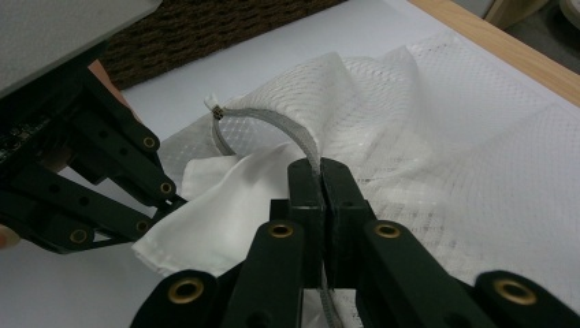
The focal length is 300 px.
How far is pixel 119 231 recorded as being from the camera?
12.0 centimetres

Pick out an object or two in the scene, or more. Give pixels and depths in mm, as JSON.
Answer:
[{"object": "cloth", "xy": [226, 205], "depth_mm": 136}]

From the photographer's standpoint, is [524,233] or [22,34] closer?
[22,34]

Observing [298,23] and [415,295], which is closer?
[415,295]

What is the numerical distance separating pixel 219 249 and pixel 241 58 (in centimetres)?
23.0

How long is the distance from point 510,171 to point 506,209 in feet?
0.12

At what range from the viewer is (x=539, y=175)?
23.8cm

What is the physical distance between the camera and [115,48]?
24.4 centimetres

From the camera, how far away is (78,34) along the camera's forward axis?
2.78 inches

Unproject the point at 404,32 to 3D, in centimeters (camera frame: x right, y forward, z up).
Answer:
(13.1, 33.9, 15.1)

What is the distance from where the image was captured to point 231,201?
0.14 metres

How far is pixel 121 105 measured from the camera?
132 millimetres

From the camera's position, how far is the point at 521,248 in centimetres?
20.6

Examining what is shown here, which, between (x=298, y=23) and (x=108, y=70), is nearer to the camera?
(x=108, y=70)

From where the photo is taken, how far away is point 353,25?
1.123 ft

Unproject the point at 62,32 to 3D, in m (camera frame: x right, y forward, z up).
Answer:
(-0.052, 0.068, 0.030)

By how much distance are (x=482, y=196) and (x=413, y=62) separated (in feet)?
0.50

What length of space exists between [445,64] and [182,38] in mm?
264
